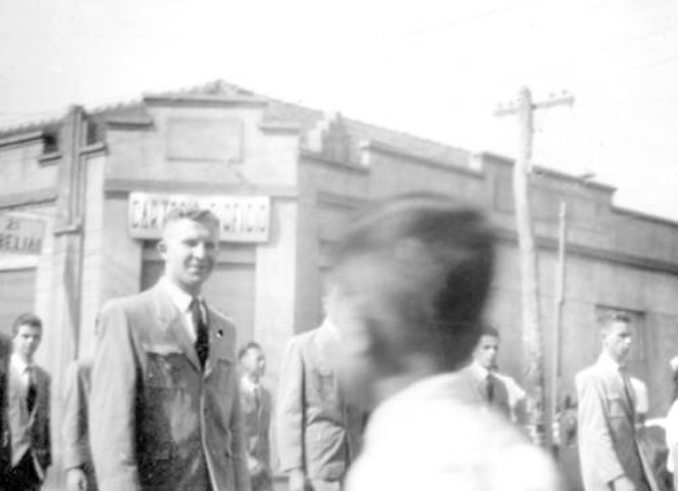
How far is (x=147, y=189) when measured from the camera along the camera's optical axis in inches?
664

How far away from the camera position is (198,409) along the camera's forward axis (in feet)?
12.9

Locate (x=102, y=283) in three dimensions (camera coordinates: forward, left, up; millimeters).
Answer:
(16633, 3307, -528)

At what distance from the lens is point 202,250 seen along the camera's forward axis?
13.4 feet

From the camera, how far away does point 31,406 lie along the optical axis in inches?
273

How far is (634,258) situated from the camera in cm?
2416

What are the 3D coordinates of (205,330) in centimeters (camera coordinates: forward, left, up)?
(406, 46, -29)

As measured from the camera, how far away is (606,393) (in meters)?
6.45

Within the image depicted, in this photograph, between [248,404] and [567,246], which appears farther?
[567,246]

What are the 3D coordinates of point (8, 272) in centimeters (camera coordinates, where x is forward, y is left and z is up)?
(1803, 502, -41)

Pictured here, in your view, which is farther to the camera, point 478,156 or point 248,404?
point 478,156

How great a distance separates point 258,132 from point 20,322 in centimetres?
1031

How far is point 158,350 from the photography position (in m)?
3.89

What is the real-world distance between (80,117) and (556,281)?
952 cm

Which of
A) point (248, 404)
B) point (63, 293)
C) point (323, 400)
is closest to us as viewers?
point (323, 400)

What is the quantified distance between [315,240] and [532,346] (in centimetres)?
350

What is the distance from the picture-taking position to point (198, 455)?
385 centimetres

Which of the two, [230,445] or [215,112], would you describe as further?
[215,112]

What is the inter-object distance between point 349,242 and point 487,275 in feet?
0.65

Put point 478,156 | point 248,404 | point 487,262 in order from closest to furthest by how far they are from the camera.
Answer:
point 487,262
point 248,404
point 478,156

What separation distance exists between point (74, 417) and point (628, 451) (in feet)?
9.62

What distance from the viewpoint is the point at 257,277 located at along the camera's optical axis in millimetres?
16734

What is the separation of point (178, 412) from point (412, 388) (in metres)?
2.41
